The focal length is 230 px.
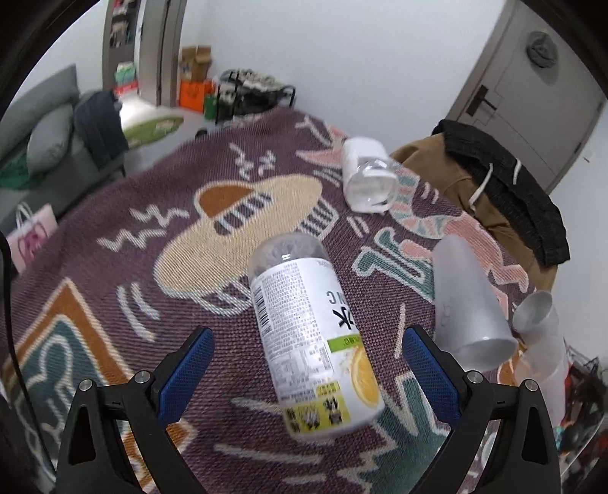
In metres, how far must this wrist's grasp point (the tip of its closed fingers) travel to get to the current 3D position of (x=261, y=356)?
0.058

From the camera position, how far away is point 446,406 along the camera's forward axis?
6.0 centimetres

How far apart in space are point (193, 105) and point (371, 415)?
2573 millimetres

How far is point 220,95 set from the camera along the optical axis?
4.846 ft

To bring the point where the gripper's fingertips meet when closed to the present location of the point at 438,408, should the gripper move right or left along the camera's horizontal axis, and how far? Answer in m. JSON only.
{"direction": "right", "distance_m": 0.048}

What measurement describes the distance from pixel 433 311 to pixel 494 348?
0.088m

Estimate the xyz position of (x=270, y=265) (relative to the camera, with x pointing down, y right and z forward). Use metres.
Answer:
(0.002, -0.023, 0.145)

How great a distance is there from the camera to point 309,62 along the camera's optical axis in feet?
3.892

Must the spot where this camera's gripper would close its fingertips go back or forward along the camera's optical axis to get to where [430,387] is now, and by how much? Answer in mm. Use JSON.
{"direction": "back", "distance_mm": 54}

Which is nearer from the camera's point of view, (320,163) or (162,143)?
(320,163)

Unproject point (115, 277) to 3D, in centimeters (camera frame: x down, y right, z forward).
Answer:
(1.5, -16.8, 15.3)

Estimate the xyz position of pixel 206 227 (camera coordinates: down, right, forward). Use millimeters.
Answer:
(-33, -97, 210)

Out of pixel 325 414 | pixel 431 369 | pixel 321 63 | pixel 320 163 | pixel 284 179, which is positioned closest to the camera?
pixel 431 369

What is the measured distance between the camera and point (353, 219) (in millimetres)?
271

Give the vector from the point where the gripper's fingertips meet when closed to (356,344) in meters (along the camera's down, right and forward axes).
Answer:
(0.010, 0.026, -0.006)

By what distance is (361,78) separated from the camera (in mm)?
1135

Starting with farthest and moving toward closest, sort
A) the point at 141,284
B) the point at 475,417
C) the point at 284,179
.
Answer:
1. the point at 284,179
2. the point at 141,284
3. the point at 475,417

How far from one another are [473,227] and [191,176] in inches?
15.59

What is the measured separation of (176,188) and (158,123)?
2196 millimetres

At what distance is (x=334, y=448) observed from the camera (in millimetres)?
131

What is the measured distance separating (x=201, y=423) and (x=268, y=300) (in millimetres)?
102

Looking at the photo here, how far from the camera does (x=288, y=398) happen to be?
0.361 feet

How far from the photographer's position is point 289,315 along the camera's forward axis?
126mm

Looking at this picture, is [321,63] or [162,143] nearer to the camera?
[321,63]

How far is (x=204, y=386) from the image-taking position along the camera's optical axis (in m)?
0.135

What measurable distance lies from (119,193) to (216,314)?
15.9 centimetres

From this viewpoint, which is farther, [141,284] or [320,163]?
[320,163]
